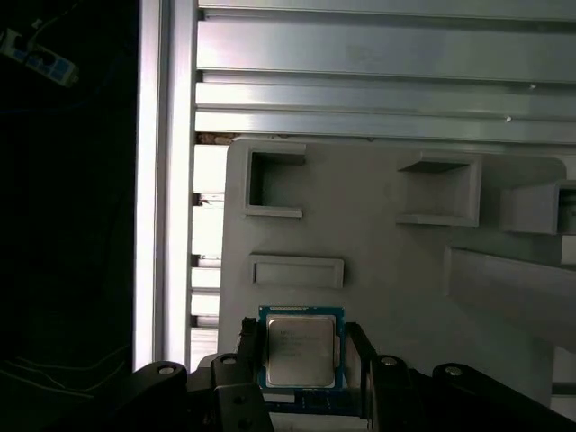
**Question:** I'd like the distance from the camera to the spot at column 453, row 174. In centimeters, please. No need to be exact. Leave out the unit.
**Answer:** 21

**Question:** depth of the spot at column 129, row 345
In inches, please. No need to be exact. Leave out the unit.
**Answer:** 42

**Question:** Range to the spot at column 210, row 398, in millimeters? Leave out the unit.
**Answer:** 99

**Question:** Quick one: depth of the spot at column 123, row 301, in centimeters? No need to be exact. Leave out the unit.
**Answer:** 107

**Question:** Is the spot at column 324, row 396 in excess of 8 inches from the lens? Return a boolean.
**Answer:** false

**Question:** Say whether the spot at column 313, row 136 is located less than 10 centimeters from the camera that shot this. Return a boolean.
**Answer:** false

